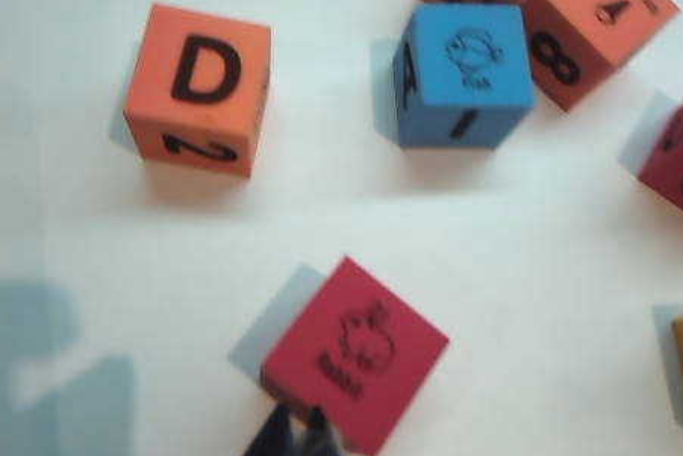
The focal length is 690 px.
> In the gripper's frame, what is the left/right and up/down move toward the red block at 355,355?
5 millimetres to the right / 104 millimetres down
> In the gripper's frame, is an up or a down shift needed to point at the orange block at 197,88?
down
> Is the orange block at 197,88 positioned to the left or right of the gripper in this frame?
left
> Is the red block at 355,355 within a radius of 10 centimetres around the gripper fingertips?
nope
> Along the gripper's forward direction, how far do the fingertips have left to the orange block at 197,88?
190 millimetres
